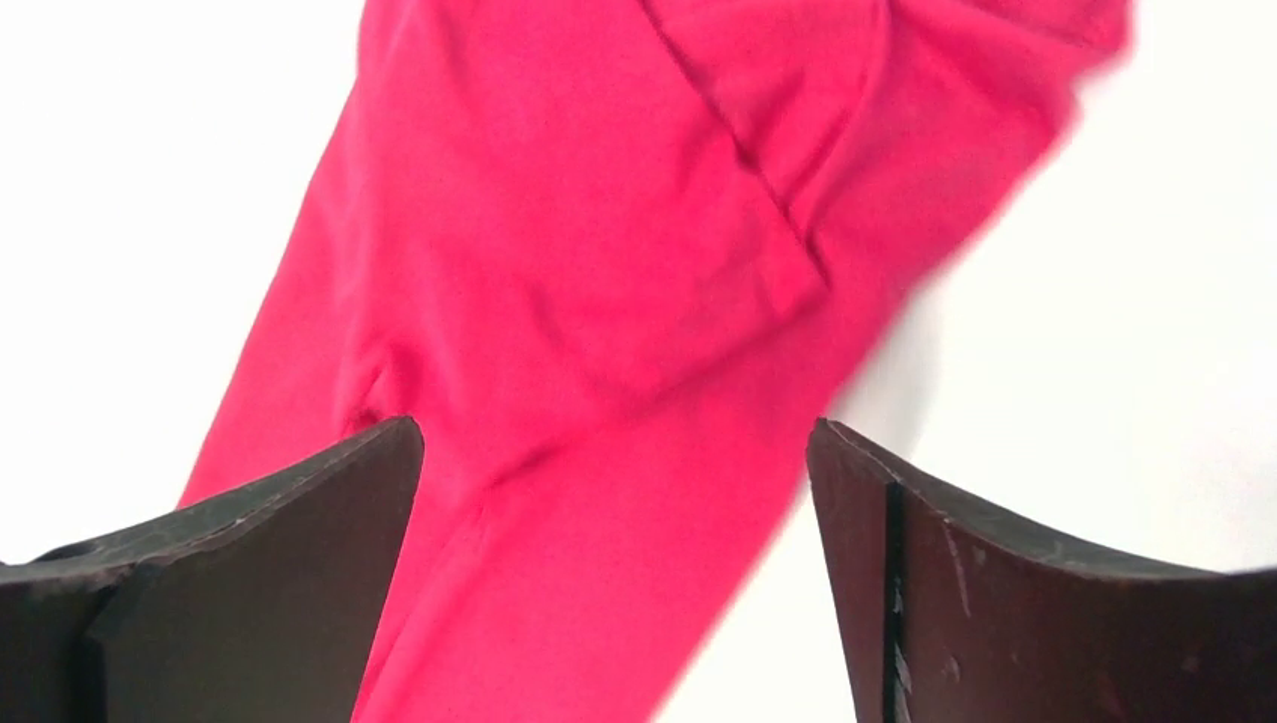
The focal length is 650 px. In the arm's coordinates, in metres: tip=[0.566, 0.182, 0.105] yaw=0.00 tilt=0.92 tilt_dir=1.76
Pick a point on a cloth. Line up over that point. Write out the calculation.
Cloth: at (645, 196)
Spot straight below the gripper: (678, 411)
Gap right in the picture ≈ -0.010 m
Gap up in the picture ≈ 0.077 m
Picture right, in the arm's axes = (cos(yaw), sin(yaw)) = (cos(0.00), sin(0.00)) = (1.000, 0.000)
Picture up, in the arm's axes = (-sin(yaw), cos(yaw)) = (0.000, 1.000)
Move = gap right * picture right + gap up * picture up = -0.010 * (1.000, 0.000) + 0.077 * (0.000, 1.000) = (-0.010, 0.077) m
New position = tip + move = (0.566, 0.182) + (-0.010, 0.077) = (0.556, 0.259) m
Distance to move = sqrt((-0.010)^2 + 0.077^2) = 0.078 m
Lined up before moving (within 0.02 m)? 0.078 >= 0.02, so no
